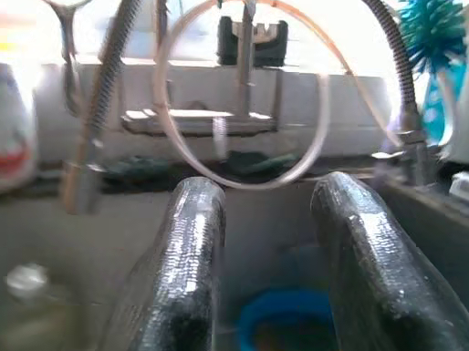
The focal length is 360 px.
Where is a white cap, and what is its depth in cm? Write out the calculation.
Location: (26, 281)
Endpoints: (24, 265), (30, 298)
Size in the image = √((30 − 24)² + (298 − 265)²) = 34 px
Actual size ≈ 3.1 cm
Distance = focal length × actual size / size in the image = 360 × 3.1 / 34 = 32.8 cm
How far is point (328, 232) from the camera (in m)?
0.09
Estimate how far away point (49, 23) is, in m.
0.39
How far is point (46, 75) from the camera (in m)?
0.40
